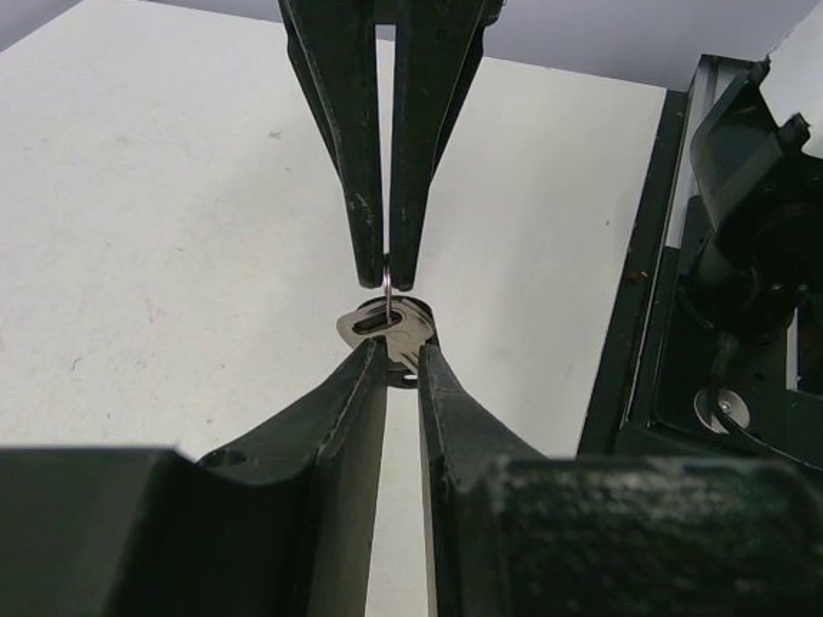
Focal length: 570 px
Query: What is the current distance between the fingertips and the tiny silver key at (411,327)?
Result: 0.3in, roughly.
